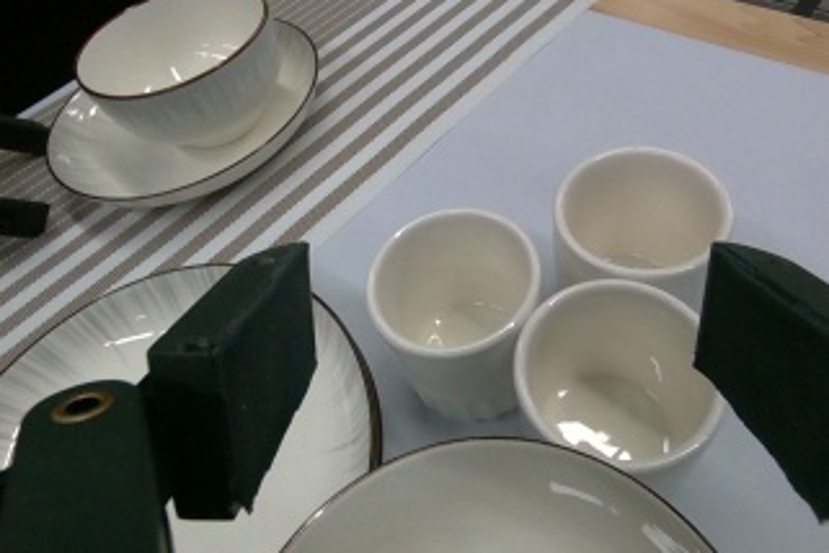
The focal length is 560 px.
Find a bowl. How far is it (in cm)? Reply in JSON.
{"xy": [179, 63], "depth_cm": 37.1}
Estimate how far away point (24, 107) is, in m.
0.497
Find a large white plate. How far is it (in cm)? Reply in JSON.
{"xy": [94, 347], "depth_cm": 25.6}
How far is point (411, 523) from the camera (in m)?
0.148
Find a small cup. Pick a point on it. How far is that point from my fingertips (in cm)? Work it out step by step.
Where the fingertips would meet: at (504, 275), depth ≈ 11.2 cm
Small cup: at (453, 280), depth ≈ 24.4 cm
Ahead = object depth − fingertip depth = 24.4 − 11.2 = 13.2 cm
Right of the fingertips ≈ -1.2 cm
Down from the fingertips ≈ 1.0 cm
Distance = √(ahead² + right² + down²) = √(13.2² + (-1.2)² + 1.0²) = 13.3 cm
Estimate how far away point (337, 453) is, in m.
0.215
